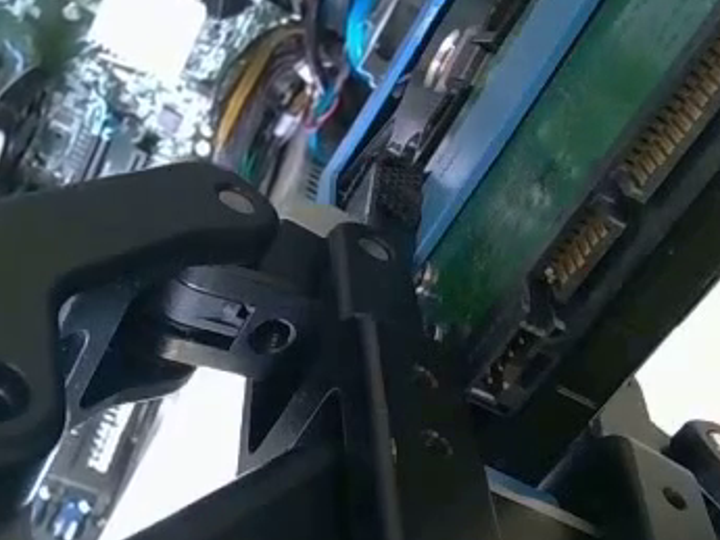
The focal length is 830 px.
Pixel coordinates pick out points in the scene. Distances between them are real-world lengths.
Prompt: From the spot at pixel (337,359), how far is the spot at pixel (44,265)?
Response: 3.2 centimeters

Prompt: what's the real distance the spot at pixel (449,292) to the spot at pixel (524,86)
Response: 3.2 centimeters

Prompt: The spot at pixel (449,292) vs the spot at pixel (650,509): how much deeper into the scene is the first?
Response: 3.3 centimeters

Prompt: Depth reading at the spot at pixel (113,345)?
Response: 10.0 centimeters

Prompt: Say the depth of the spot at pixel (337,359).
Response: 9.3 centimeters

Prompt: distance camera the spot at pixel (524,86)
Response: 11.9 centimeters

Prompt: I'm wondering how far the spot at pixel (650,509) is from the spot at pixel (113,345).
Response: 6.4 centimeters

